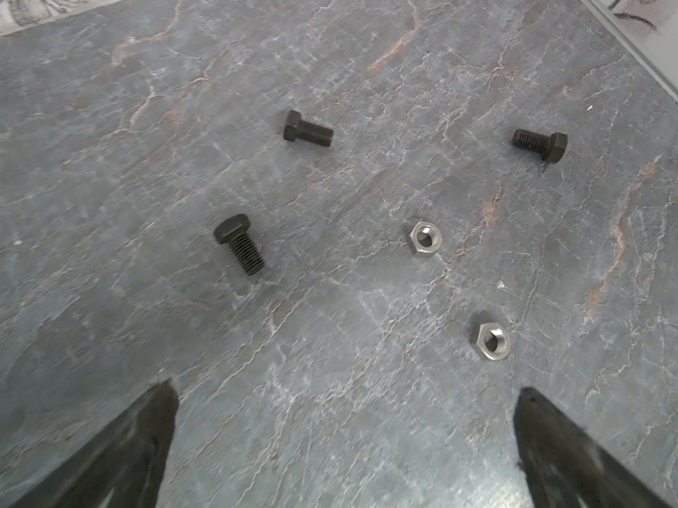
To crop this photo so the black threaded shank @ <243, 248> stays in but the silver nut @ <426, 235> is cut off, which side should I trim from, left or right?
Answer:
Right
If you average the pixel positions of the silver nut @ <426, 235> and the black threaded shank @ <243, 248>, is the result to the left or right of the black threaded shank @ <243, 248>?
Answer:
Right
